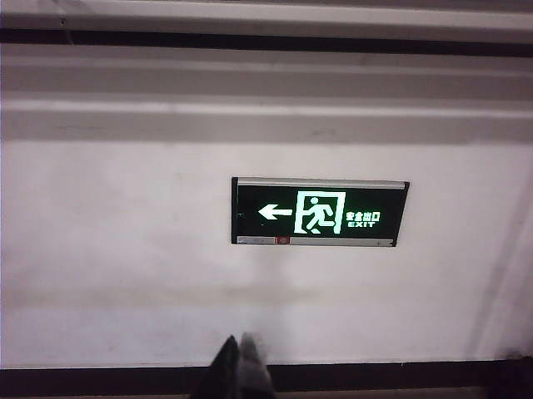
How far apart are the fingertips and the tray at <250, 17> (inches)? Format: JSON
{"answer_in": 13.3}

